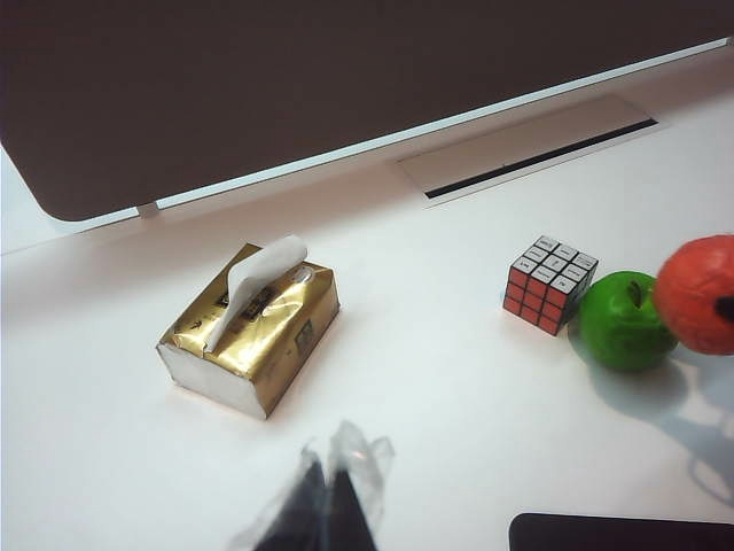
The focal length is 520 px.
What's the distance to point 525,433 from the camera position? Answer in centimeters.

Somewhere near 42.1 centimetres.

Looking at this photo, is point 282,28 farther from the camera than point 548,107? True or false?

False.

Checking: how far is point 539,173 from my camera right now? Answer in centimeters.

Approximately 66.9 centimetres.

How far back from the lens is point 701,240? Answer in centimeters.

32.0 centimetres or so.

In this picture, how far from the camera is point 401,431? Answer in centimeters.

Close to 42.6 centimetres.

